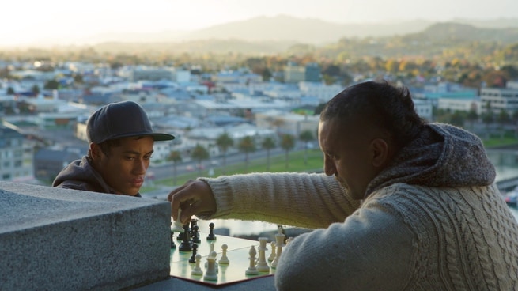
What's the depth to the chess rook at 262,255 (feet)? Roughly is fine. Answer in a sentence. In this image, the depth of the chess rook at 262,255 is roughly 11 feet.
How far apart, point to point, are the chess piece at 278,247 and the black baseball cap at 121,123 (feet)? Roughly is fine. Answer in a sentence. The vector from the chess piece at 278,247 to the black baseball cap at 121,123 has a length of 2 feet.
